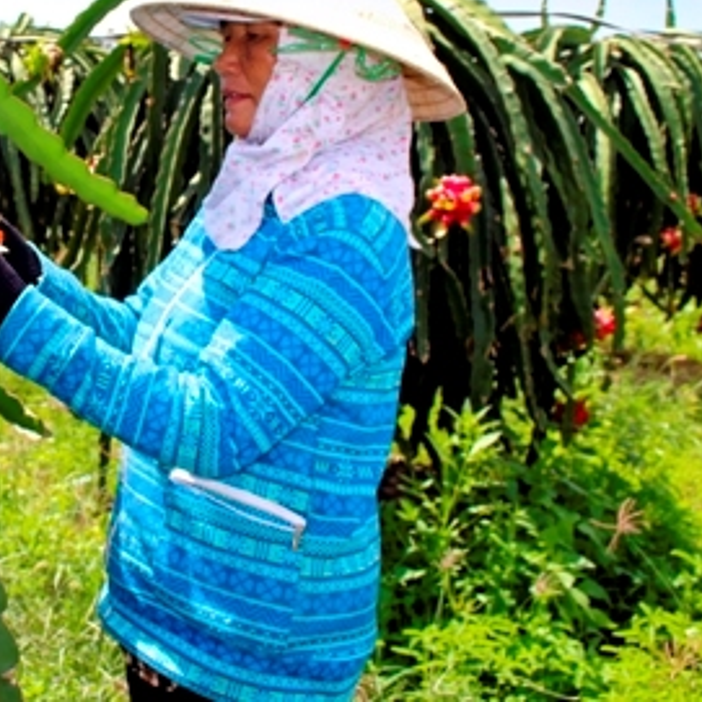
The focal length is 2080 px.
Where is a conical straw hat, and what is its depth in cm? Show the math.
Position in the image: (301, 9)
Opposite edges: (135, 6), (452, 79)
Span in pixels = sqrt((452 - 135)**2 + (79 - 6)**2) = 325 px
True span ~ 41.8 cm
Depth = focal length * true span / span in pixels = 2080 * 41.8 / 325 = 267.5 cm
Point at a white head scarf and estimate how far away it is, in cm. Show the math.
Position in the image: (317, 141)
Opposite edges: (208, 231), (397, 71)
Span in pixels = sqrt((397 - 208)**2 + (231 - 71)**2) = 248 px
True span ~ 31.4 cm
Depth = focal length * true span / span in pixels = 2080 * 31.4 / 248 = 263.4 cm
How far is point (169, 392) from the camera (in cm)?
242.7
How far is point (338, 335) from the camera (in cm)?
247.8
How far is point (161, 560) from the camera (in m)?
2.61
